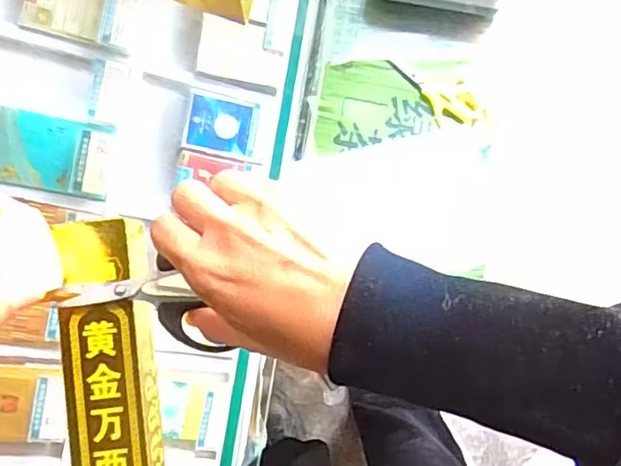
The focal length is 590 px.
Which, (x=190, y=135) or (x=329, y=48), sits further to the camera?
(x=329, y=48)

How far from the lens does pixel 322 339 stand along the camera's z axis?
252 millimetres

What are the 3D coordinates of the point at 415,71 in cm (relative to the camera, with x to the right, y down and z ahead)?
(10.8, -16.8, 61.3)

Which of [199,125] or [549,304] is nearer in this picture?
[549,304]

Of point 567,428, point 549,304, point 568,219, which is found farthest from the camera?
point 568,219

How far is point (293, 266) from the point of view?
26.2 centimetres

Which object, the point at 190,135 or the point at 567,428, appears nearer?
the point at 567,428

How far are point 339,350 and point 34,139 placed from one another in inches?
14.78

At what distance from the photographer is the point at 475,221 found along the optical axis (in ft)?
2.065

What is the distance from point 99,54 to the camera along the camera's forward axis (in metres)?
0.505

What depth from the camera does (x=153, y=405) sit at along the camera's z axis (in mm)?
352

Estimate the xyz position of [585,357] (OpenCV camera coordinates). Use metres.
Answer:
(0.105, 0.048, 0.226)

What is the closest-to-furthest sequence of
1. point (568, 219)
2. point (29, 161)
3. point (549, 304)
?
point (549, 304) < point (29, 161) < point (568, 219)

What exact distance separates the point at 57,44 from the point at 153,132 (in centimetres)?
10.6

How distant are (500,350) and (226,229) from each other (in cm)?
13.0

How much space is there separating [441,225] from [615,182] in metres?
0.169

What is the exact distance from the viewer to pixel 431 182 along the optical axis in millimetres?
628

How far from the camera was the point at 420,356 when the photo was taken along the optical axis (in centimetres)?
23.7

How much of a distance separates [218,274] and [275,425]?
94.5 centimetres

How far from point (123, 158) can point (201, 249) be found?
282 mm

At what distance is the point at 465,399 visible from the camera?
23.0 cm

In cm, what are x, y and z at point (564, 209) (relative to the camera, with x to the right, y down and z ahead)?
(25.1, -2.3, 58.5)

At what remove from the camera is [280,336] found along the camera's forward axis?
262mm
